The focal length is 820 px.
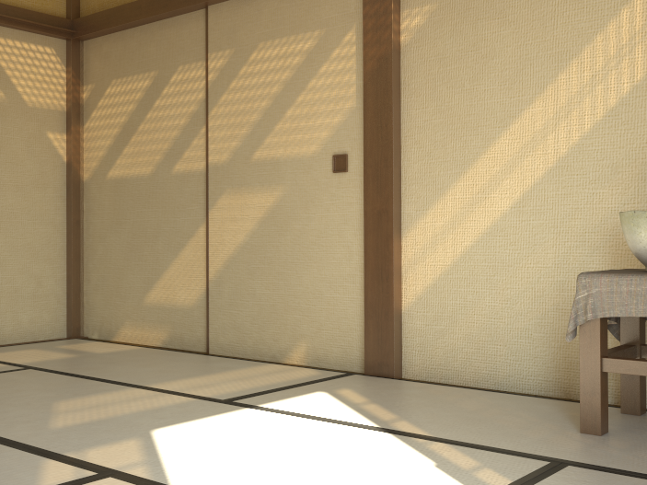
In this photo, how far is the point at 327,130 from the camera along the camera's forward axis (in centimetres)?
460

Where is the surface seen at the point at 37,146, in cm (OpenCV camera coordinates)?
(-208, -69, 585)

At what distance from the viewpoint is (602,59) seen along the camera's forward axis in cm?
364

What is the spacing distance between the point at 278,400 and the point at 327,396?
0.80 feet

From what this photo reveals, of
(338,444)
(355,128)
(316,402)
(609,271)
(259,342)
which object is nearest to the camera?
(338,444)

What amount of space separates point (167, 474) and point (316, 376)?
1.84 meters

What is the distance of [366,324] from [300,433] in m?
1.38

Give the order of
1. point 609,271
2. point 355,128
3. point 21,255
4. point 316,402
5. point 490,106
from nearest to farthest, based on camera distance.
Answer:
1. point 609,271
2. point 316,402
3. point 490,106
4. point 355,128
5. point 21,255

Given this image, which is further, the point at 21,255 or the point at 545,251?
the point at 21,255

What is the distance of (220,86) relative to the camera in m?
5.14

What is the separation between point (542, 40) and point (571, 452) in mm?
1948

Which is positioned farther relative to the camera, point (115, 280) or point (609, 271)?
point (115, 280)

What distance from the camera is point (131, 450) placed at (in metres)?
2.77

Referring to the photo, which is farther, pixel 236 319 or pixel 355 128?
pixel 236 319

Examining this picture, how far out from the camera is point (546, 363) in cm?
381

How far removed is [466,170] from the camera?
13.3 ft

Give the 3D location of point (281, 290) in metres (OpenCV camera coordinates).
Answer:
(-0.25, 0.28, 4.83)

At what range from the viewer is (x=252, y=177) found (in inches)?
195

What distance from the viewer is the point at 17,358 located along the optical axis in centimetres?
493

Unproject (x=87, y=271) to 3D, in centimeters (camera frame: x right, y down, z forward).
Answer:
(-176, 21, 605)

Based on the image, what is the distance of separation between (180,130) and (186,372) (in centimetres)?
177

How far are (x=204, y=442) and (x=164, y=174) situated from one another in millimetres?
2943

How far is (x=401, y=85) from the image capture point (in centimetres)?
429
